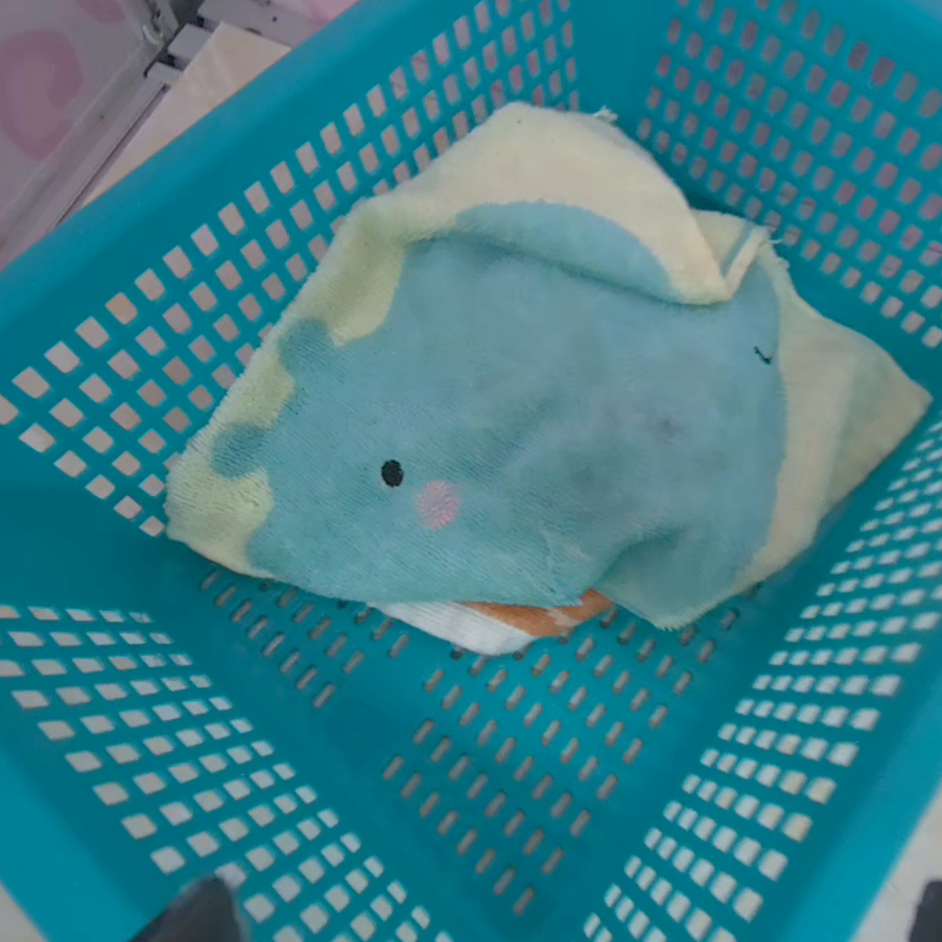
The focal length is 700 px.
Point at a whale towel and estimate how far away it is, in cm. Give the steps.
Pixel: (522, 406)
Endpoints: (317, 270), (745, 592)
Size in pixels = √((745 − 317)² + (592 − 270)²) = 536 px
Real size ≈ 18.6 cm
Distance from the camera = focal length × real size ÷ size in pixels = 700 × 18.6 ÷ 536 = 24.3 cm
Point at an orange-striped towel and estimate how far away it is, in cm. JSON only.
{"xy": [533, 622], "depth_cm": 25.5}
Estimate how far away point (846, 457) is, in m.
0.285
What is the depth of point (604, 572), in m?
0.242
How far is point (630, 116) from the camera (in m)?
0.329
